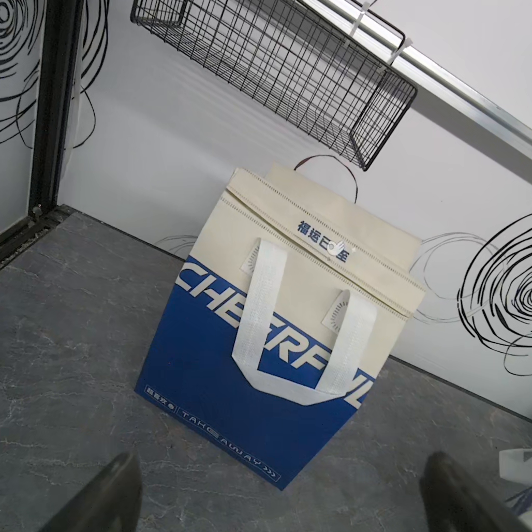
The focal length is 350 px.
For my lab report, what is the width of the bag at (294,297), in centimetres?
19.2 centimetres
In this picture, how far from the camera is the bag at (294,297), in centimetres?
30.2 centimetres
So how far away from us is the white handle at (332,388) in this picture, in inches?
11.9 inches
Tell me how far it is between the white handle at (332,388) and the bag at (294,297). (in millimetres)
81 millimetres
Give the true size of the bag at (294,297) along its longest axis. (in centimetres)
29.4 centimetres
